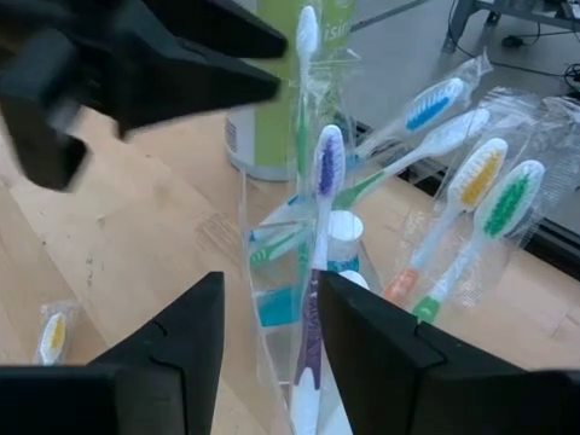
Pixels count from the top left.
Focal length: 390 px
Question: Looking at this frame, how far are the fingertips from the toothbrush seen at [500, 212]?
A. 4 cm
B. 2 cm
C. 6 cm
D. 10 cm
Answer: D

